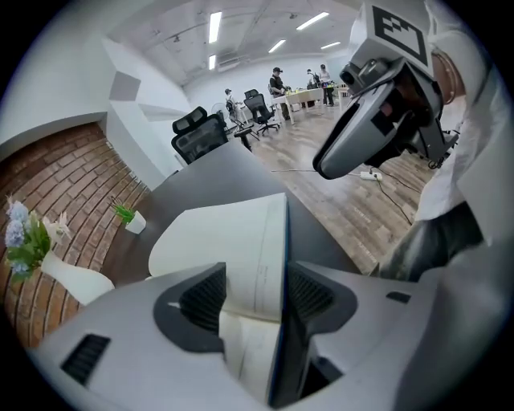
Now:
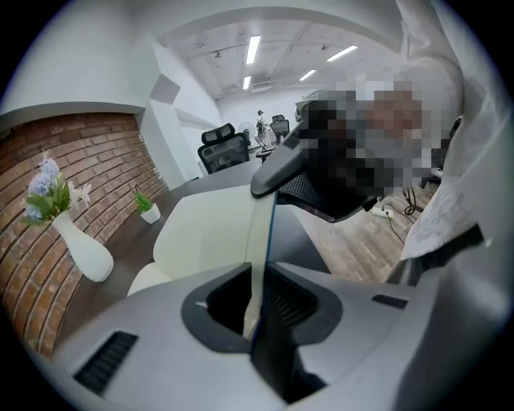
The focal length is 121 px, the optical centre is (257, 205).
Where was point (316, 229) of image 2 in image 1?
[307, 200]
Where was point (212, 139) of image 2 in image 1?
[184, 127]
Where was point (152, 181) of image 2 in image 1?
[132, 187]
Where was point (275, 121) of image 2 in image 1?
[249, 97]
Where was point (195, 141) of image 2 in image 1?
[167, 133]
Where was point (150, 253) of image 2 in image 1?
[146, 267]
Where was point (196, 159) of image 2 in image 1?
[171, 152]
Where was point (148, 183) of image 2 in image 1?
[128, 190]
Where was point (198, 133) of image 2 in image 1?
[169, 124]
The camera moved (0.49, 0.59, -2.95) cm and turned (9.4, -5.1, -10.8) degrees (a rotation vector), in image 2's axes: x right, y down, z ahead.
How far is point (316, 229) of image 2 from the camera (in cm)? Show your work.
Match in image 1: (307, 200)
Lens distortion: small
Without the rotation = (307, 200) rotated by (-9.4, 5.1, 10.8) degrees = (319, 231)
Shift in x = 319 - 316 = 3 px, too small to triangulate
Depth by eye ≈ 107.9 cm
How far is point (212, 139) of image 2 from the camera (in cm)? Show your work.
Match in image 1: (184, 127)
Lens distortion: too large to triangulate
Depth by eye ≈ 114.0 cm
